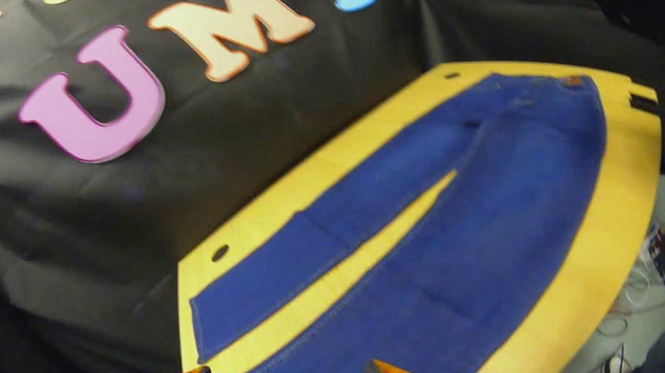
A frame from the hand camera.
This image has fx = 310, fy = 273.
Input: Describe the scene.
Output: A pair of blue jeans lies spread out on a yellow board. Behind it is a dark, wrinkled cloth with colourful letters, including a purple U and an orange M. Some cables and clutter are visible at the right edge.
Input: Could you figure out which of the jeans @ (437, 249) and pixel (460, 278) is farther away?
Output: the jeans @ (437, 249)
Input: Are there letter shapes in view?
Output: Yes, there are colourful letter shapes on the black cloth.
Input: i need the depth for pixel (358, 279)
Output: 379mm
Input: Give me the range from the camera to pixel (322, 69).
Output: 763mm
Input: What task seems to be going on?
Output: It looks like a garment-handling task, perhaps folding or flattening the blue jeans on the board.
